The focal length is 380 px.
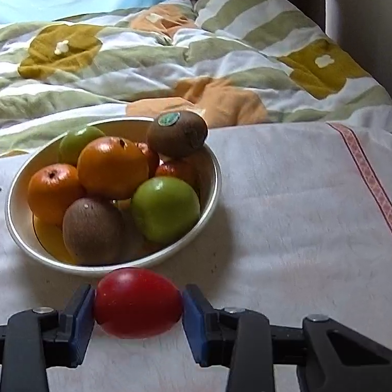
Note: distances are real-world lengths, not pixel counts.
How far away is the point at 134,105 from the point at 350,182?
529mm

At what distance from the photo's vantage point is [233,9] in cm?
107.8

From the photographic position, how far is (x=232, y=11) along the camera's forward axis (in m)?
1.083

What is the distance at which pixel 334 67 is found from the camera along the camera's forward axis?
2.785ft

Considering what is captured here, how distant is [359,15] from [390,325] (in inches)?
46.65

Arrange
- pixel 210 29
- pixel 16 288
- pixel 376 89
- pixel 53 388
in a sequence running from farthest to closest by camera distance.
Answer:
1. pixel 210 29
2. pixel 376 89
3. pixel 16 288
4. pixel 53 388

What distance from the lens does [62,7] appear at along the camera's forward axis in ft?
4.535

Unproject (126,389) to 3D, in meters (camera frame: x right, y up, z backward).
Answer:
(-0.046, -0.137, -0.245)

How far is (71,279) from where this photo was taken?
31.1 centimetres

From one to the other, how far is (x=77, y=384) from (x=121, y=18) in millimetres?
1195

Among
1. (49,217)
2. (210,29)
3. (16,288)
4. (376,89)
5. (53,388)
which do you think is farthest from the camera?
(210,29)

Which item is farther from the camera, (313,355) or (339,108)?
(339,108)

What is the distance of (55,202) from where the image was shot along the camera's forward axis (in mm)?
320

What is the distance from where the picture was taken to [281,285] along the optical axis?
30.4 cm

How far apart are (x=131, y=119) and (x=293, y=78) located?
23.20 inches

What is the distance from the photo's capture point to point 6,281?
0.308m

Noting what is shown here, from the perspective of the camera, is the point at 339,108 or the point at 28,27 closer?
the point at 339,108

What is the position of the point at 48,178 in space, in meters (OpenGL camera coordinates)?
(-0.131, 0.016, -0.325)

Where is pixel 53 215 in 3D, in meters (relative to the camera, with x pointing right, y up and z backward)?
(-0.126, -0.017, -0.324)

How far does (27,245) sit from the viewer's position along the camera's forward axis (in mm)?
291

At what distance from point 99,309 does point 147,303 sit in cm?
1.7

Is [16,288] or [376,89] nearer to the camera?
[16,288]

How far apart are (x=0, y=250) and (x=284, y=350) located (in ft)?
1.044
